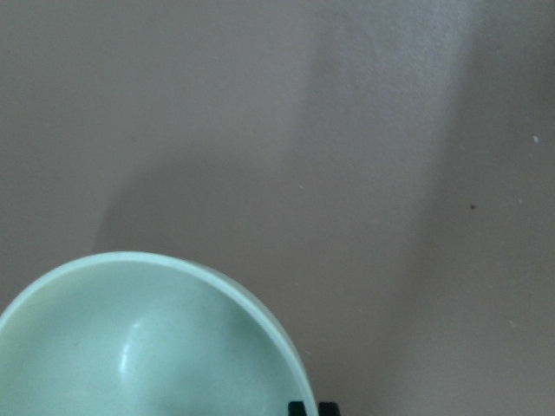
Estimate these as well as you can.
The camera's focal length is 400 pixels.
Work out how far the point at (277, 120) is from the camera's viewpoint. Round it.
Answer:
about 21 cm
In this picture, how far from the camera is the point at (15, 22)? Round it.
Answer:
about 24 cm
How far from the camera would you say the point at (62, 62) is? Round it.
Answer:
about 23 cm
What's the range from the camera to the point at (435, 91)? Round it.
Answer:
about 20 cm
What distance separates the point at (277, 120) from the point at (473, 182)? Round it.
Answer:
about 10 cm
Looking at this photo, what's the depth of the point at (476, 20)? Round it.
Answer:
about 20 cm
